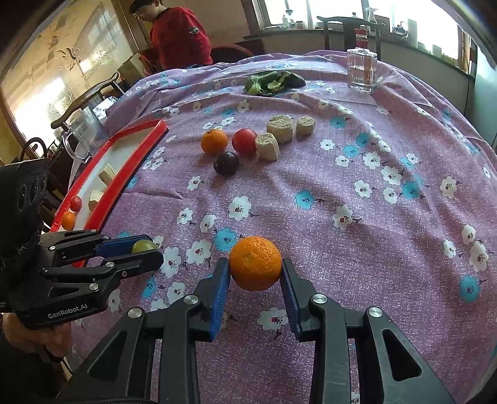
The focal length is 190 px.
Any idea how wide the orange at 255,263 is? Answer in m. 0.032 m
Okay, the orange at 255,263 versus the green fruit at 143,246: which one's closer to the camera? the orange
